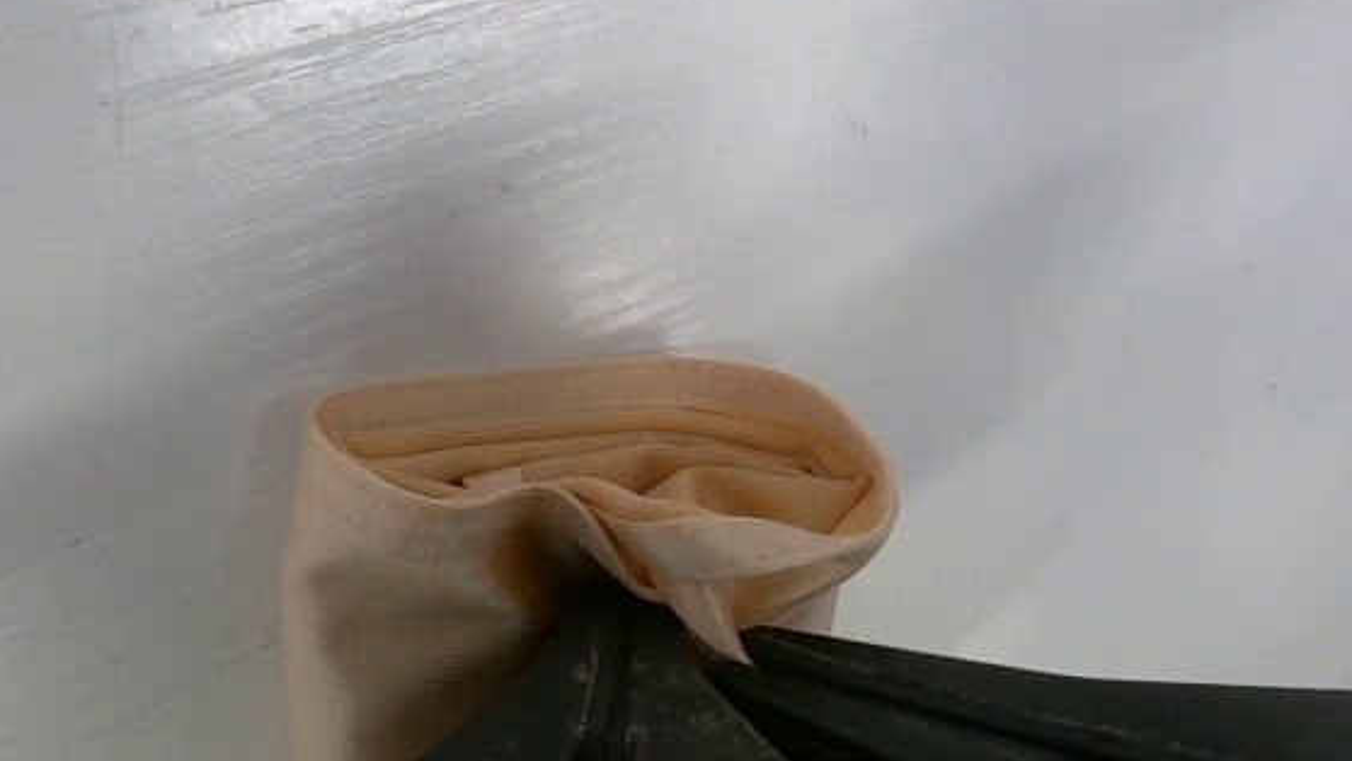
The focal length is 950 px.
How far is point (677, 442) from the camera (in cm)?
14.5
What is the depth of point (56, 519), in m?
0.109
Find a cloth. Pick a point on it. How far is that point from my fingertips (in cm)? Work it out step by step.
Where the fingertips would meet: at (626, 606), depth ≈ 14.9 cm
Cloth: at (459, 500), depth ≈ 12.1 cm
Ahead = object depth − fingertip depth = 12.1 − 14.9 = -2.8 cm
Right of the fingertips ≈ -2.0 cm
Down from the fingertips ≈ -1.7 cm
Total distance = √(ahead² + right² + down²) = √((-2.8)² + (-2.0)² + (-1.7)²) = 3.8 cm
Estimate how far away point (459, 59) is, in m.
0.117
